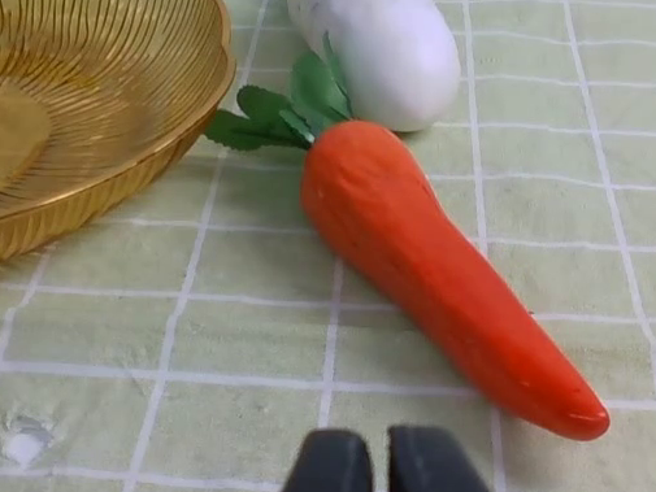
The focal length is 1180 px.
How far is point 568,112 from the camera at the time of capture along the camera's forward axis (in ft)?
1.573

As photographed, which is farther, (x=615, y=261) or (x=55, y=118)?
(x=55, y=118)

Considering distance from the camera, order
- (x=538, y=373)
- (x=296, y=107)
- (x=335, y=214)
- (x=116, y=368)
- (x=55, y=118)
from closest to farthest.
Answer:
1. (x=538, y=373)
2. (x=116, y=368)
3. (x=335, y=214)
4. (x=296, y=107)
5. (x=55, y=118)

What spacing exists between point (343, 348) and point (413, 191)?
5.5cm

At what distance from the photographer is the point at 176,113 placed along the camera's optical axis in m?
0.439

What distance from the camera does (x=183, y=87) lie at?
448 mm

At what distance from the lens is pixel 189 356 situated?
1.153 ft

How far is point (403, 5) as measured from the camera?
1.472ft

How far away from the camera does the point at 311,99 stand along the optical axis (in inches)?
16.47

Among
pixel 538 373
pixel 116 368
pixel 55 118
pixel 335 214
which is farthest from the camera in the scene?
pixel 55 118

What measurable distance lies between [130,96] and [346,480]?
38.8 centimetres

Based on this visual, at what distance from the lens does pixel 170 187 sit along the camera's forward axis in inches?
16.83

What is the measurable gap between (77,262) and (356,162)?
0.098 m

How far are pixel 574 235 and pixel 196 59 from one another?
0.525ft

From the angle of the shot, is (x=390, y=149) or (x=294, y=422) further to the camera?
(x=390, y=149)

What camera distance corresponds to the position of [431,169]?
0.441 m

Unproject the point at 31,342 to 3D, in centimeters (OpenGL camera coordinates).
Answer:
(-8.8, -2.9, -35.4)

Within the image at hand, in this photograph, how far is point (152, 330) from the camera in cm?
35.8

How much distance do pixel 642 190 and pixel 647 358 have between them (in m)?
0.096

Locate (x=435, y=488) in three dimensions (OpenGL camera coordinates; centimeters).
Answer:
(0.9, -2.1, -10.0)

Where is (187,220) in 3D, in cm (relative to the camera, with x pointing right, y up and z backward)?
(-4.9, 0.9, -41.2)

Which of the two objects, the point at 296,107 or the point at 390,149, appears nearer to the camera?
the point at 390,149

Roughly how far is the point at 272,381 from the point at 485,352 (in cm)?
6.4
